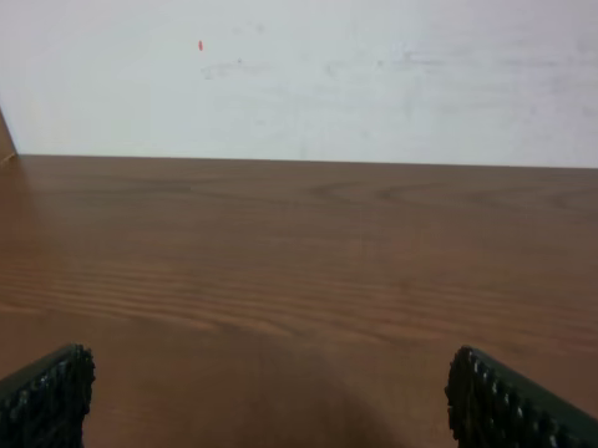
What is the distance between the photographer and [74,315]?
1.112 ft

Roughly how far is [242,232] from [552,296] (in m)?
0.302

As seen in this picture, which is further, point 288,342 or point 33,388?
point 288,342

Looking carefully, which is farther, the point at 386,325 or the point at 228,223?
the point at 228,223

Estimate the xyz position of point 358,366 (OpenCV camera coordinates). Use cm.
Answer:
(4.3, 10.4, 29.8)

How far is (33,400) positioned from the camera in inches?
2.75

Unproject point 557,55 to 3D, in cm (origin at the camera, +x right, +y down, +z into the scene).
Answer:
(32.3, -21.2, 52.4)

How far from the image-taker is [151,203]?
1.678ft

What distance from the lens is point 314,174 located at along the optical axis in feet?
1.905

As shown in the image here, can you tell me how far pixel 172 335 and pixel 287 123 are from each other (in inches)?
14.75

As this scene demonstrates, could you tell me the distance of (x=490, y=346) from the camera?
1.034 feet

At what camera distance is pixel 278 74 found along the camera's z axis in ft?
1.845

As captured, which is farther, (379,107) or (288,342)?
(379,107)

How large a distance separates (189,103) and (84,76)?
0.546ft

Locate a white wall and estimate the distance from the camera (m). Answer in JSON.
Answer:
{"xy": [307, 75], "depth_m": 0.560}

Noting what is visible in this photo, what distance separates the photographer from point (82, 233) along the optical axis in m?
0.453

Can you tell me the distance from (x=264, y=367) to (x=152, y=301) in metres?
0.127

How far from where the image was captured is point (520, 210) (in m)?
0.490
